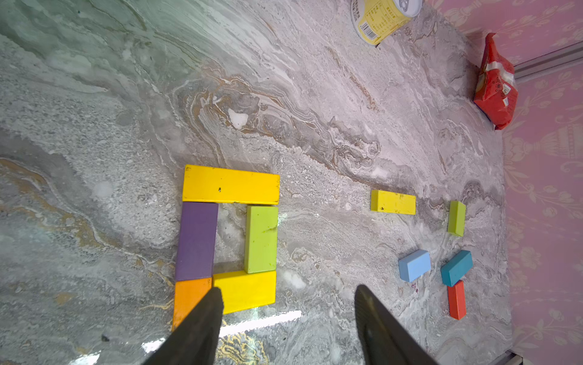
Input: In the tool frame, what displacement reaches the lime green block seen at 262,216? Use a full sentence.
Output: Move the gripper 2.7 centimetres to the left, 3.5 centimetres down and 10.5 centimetres forward.
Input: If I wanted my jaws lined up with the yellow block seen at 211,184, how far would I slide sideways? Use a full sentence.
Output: To be in line with the yellow block seen at 211,184, the fingertips should slide 6.9 centimetres to the left.
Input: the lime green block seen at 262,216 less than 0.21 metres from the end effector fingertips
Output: Yes.
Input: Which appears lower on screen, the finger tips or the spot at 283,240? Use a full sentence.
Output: The finger tips are lower in the image.
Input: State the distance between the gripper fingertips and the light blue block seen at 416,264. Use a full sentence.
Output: The light blue block seen at 416,264 is located 31.0 centimetres from the end effector's fingertips.
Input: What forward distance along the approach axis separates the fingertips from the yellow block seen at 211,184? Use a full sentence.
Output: Along the gripper's pointing direction, the yellow block seen at 211,184 lies ahead of the fingertips by 9.9 centimetres.
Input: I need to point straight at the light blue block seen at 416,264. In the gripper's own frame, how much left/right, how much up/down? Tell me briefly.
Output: You'd move 20.0 centimetres to the right and 16.8 centimetres down.
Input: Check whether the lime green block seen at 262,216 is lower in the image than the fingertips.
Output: No.
